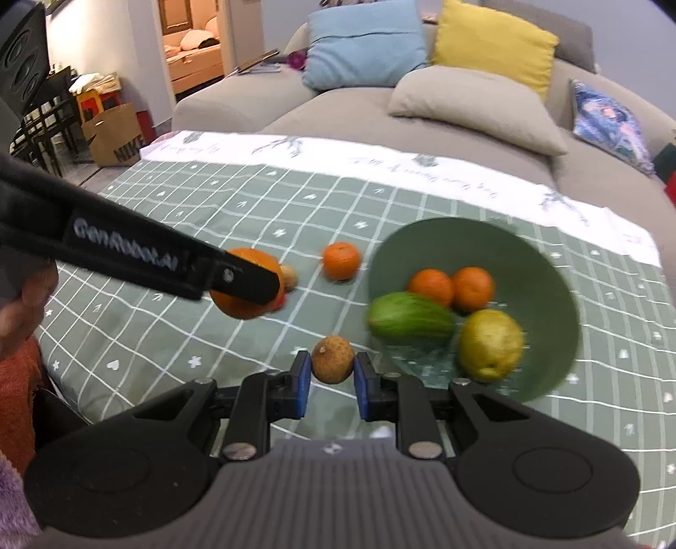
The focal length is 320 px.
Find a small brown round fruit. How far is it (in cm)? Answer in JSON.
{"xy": [333, 359], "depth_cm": 15.0}
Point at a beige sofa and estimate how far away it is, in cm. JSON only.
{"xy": [458, 146], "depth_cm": 59.8}
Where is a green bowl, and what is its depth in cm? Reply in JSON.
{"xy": [545, 270], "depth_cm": 26.1}
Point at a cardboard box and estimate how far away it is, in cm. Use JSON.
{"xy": [114, 135], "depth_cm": 144.6}
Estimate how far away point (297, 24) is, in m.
1.152
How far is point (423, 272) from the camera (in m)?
0.303
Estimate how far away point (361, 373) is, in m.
0.120
